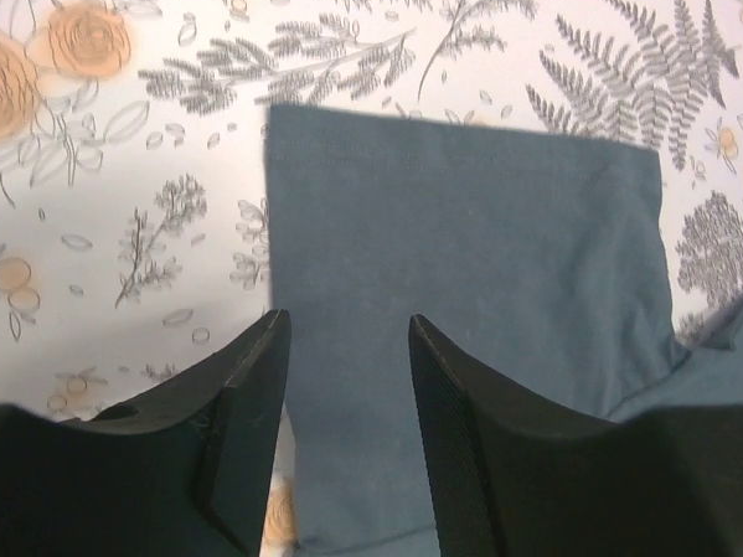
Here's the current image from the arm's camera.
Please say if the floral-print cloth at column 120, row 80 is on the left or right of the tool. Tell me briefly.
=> I'm going with left.
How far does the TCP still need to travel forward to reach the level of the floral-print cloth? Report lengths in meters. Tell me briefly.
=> 0.083 m forward.
